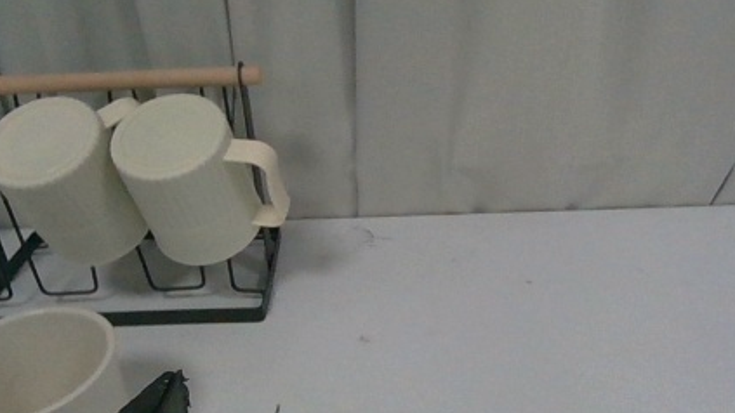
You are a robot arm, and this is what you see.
What distance separates the cup located at (181,160) from the camera in centimeters? Just the number.

42.5

Width across the cup located at (181,160), please. Give it in centimeters. Just the number.

8.7

Tell me how far into the scene the small white mug located at (30,384) sits, measured from the camera. Give it in centimeters. Just the number.

39.9

